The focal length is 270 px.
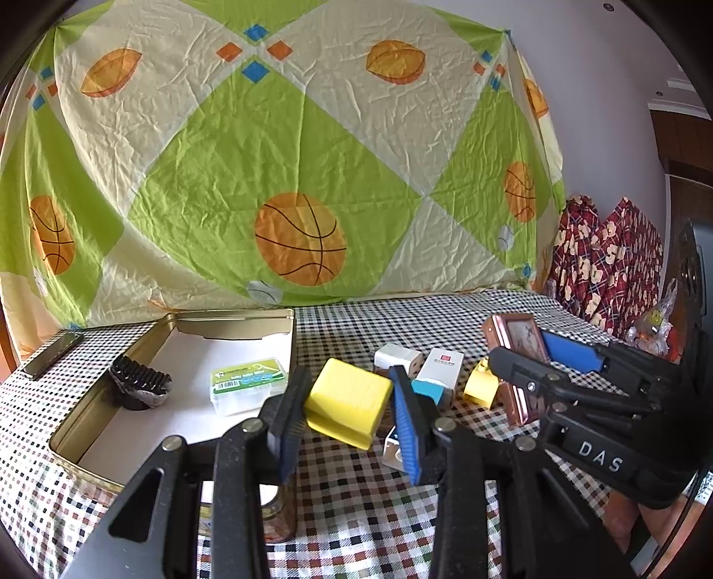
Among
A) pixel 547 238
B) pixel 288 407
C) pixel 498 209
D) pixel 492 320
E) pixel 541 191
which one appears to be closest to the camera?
pixel 288 407

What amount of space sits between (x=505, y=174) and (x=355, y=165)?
0.39m

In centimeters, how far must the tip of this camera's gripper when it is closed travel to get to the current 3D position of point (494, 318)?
10.0

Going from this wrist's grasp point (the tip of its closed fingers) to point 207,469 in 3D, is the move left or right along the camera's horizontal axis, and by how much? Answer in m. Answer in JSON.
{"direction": "left", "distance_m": 0.041}

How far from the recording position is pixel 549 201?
62.6 cm

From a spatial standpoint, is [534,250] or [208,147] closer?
[208,147]

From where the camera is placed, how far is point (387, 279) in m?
0.51

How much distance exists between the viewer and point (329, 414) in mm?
93

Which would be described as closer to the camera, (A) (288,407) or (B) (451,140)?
(A) (288,407)

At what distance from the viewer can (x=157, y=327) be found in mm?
302

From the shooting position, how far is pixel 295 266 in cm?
44.5

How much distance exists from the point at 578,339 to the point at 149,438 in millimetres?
627

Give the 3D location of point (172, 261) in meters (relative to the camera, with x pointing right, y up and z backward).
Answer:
(-0.301, 0.073, -0.392)

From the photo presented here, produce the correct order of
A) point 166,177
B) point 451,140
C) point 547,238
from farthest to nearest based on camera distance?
point 547,238, point 451,140, point 166,177

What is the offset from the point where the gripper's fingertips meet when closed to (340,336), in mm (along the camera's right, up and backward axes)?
(-12, -12, -271)

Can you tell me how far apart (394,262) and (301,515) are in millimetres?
441

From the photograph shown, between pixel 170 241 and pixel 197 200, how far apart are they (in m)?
0.08

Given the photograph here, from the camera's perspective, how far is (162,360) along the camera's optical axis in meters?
0.29

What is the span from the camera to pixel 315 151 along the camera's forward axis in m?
0.39

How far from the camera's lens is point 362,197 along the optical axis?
444 mm

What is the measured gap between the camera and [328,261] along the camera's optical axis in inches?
18.14

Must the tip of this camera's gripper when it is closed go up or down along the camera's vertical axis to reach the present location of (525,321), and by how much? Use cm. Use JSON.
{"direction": "up", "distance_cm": 2.3}

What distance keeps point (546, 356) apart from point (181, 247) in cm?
49.1

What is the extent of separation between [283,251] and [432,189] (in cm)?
30.7

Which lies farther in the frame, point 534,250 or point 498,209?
point 534,250

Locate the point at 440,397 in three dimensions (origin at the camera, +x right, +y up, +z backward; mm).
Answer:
(82, -82, -222)

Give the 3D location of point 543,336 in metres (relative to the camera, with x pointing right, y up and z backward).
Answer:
(0.137, -0.022, -0.155)
